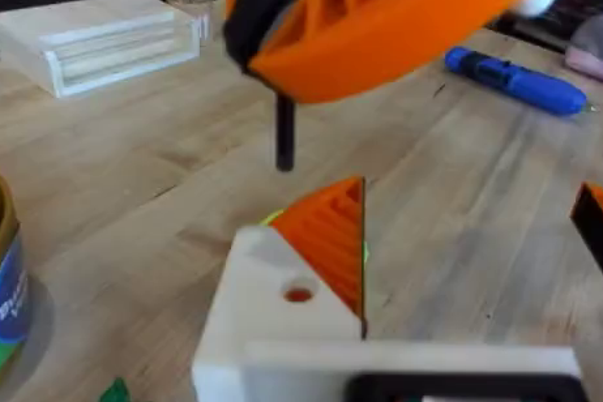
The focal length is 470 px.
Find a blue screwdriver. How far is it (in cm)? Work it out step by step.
Pixel: (517, 77)
Edges: (509, 97), (521, 65)
Size in pixels = sqrt((521 - 509)**2 + (97 - 65)**2) = 34 px
True size ~ 4.8 cm
Distance from the camera = focal length * true size / size in pixels = 470 * 4.8 / 34 = 66.4 cm
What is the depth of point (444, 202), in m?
0.471
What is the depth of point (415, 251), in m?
0.410
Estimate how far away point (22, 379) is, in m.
0.274
